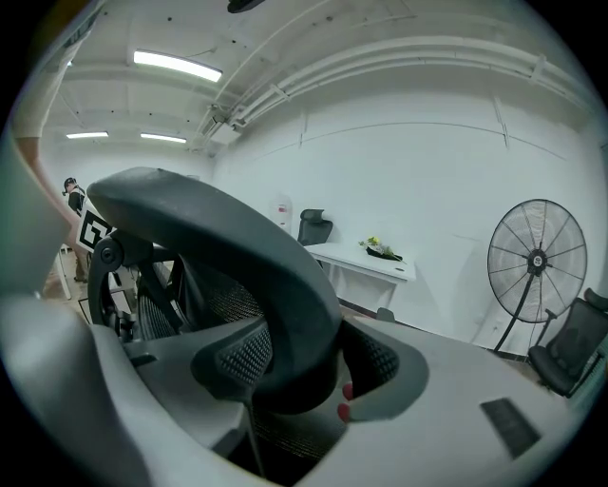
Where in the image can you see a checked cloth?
checked cloth not visible

